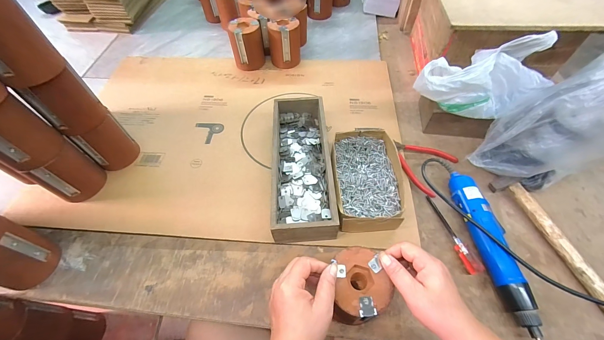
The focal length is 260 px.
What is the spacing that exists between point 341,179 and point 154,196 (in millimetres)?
348

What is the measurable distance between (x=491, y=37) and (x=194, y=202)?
2.045 feet

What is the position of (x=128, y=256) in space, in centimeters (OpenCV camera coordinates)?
(-28.9, 14.4, 42.9)

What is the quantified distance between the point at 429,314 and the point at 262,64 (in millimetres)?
656

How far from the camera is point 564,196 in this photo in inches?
18.44

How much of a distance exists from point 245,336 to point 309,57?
26.18 inches

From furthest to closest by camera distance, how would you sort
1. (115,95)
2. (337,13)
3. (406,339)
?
(337,13) → (115,95) → (406,339)

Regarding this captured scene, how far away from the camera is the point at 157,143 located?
54.9 centimetres

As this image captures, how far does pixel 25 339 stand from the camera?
0.411m

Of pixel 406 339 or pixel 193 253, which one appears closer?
pixel 406 339

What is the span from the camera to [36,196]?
0.465 metres

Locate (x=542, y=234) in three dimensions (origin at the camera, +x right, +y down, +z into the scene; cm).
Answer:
(38.9, 10.4, 41.6)

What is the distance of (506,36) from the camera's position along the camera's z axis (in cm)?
46.9

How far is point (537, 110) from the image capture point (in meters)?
0.385

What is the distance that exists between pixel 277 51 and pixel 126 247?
534 mm

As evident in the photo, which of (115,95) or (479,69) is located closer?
(479,69)

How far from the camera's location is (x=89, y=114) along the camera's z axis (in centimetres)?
42.7

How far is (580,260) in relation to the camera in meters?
0.381

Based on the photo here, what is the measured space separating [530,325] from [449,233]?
144 mm

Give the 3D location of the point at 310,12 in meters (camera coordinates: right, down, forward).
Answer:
(0.027, -0.495, 0.812)

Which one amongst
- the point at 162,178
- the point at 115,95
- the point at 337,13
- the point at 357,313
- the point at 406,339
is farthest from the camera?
the point at 337,13

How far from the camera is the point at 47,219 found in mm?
455

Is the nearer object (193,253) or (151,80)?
(193,253)
